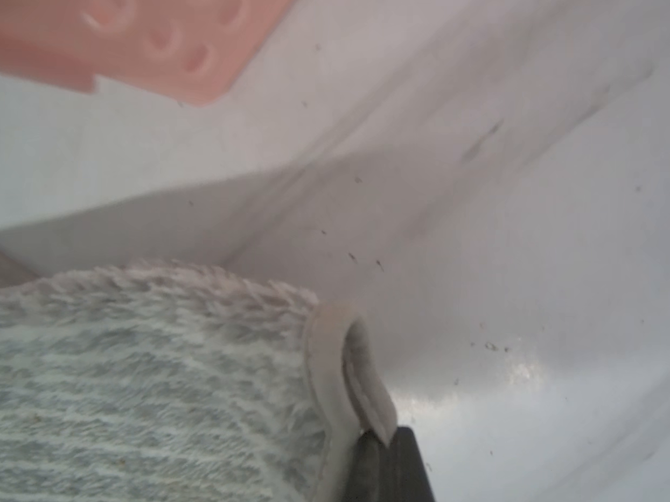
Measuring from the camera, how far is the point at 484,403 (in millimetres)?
117

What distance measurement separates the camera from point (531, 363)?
0.11 meters

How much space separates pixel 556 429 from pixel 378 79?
0.12 metres

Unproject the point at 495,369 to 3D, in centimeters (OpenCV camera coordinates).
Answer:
(5.4, 3.7, 11.5)

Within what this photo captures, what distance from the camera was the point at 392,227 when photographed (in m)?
0.12

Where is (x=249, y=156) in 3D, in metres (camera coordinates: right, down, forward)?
(-0.026, -0.029, 0.123)

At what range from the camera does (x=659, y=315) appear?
0.10 m

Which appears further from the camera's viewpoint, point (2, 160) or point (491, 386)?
point (2, 160)

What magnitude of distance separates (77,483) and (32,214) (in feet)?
0.28

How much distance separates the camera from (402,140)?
111mm

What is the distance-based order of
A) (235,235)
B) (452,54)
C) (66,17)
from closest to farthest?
(66,17)
(452,54)
(235,235)

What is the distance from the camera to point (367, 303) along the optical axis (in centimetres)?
12.2

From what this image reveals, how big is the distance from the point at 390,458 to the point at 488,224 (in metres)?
0.07

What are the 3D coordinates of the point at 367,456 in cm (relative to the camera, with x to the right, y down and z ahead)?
(0.8, 4.3, 8.2)

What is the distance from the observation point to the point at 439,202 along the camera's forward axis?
0.11 metres

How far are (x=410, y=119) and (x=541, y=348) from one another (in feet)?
0.27

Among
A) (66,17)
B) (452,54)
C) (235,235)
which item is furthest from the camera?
(235,235)

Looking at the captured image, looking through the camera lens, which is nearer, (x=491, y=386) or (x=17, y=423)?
(x=491, y=386)

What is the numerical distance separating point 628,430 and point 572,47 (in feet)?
0.38

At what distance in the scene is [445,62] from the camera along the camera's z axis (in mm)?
104

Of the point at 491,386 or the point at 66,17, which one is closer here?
the point at 66,17

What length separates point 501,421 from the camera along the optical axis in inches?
4.59

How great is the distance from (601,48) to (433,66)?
49 mm
